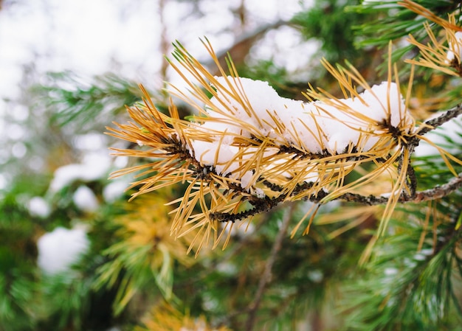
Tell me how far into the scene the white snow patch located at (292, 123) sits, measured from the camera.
338 millimeters
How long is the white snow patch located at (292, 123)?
145 millimeters
